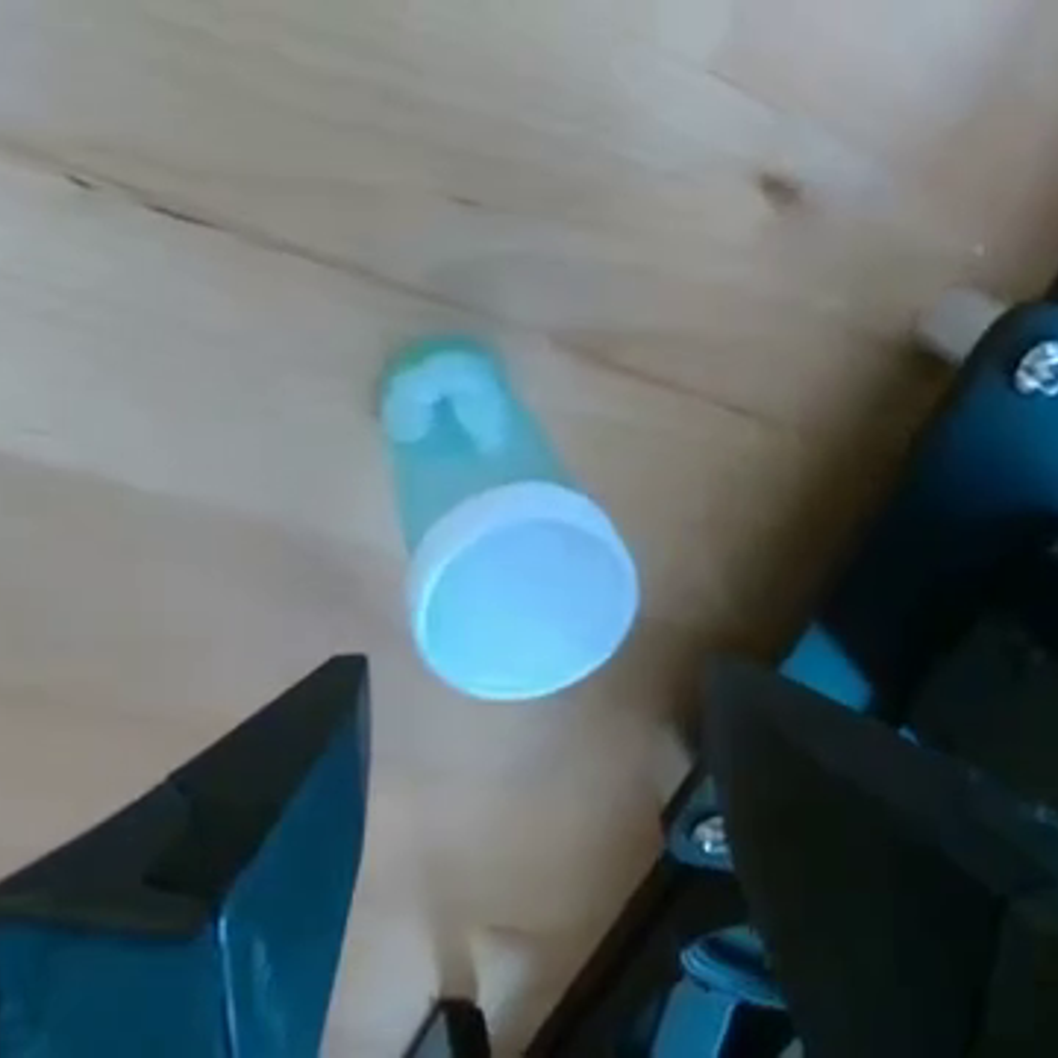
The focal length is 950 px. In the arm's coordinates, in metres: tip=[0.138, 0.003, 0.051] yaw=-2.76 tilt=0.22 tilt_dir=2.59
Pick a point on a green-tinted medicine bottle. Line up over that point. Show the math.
Green-tinted medicine bottle: at (495, 545)
Going straight down, the gripper lands at: (553, 665)
Error right in the image ≈ -0.007 m
Error up in the image ≈ 0.016 m
Image right, in the arm's axes = (cos(yaw), sin(yaw)) = (cos(-2.76), sin(-2.76)) = (-0.928, -0.372)
Image up, in the arm's axes = (-sin(yaw), cos(yaw)) = (0.372, -0.928)
Move = error right × image right + error up × image up = -0.007 × (-0.928, -0.372) + 0.016 × (0.372, -0.928) = (0.012, -0.012) m
Target = tip + move = (0.138, 0.003) + (0.012, -0.012) = (0.150, -0.009) m
Distance to move = √(0.012² + (-0.012)²) = 0.017 m
Lined up to begin with (within 0.02 m)? 0.017 < 0.02, so yes
